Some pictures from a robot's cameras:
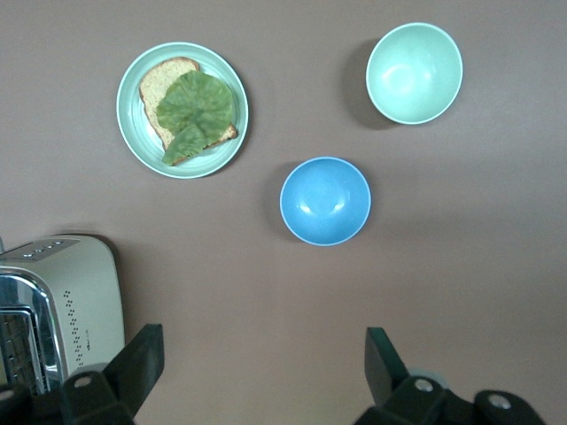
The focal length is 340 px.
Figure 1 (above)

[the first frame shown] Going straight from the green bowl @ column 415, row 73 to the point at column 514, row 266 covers 36.8 cm.
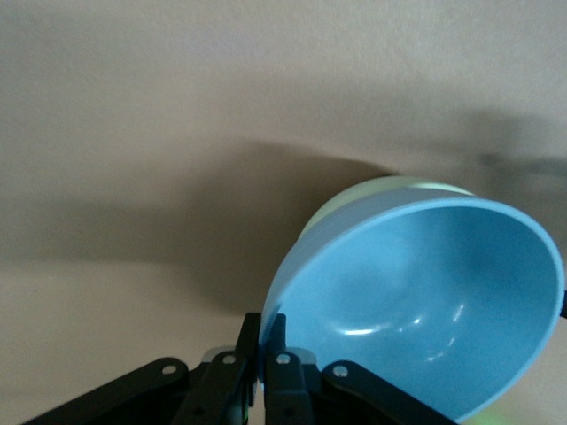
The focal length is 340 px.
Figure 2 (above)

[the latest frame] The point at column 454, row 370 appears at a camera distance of 18.0 cm.
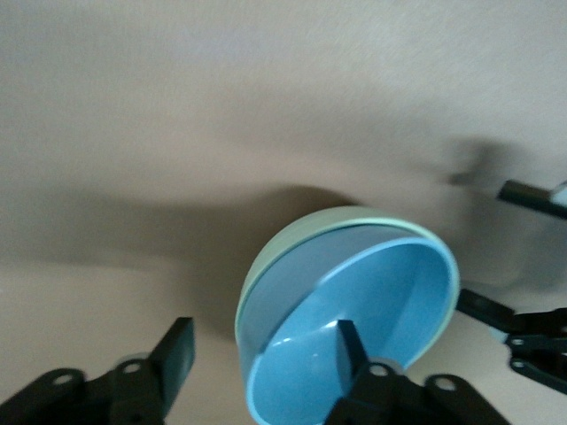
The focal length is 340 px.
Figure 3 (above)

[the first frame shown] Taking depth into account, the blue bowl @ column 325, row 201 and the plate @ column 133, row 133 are 31.8 cm apart.
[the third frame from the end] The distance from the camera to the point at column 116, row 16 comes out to 51.2 cm.
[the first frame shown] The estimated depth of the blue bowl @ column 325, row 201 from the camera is 55.3 cm.
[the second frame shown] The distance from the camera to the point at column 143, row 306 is 24.2 cm.
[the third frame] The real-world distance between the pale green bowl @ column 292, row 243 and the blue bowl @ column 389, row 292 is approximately 9.3 cm.
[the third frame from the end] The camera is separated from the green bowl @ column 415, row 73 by 51.6 cm.
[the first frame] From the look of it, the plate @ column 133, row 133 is 52.7 cm from the camera.
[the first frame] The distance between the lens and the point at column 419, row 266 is 58.7 cm.
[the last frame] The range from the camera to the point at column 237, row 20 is 16.9 cm.
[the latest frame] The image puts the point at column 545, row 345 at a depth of 19.4 cm.
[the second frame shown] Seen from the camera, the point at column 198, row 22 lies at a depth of 16.9 cm.
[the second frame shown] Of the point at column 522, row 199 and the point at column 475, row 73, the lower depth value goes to the point at column 475, row 73.
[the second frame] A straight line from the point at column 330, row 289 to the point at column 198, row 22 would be 15.5 cm long.
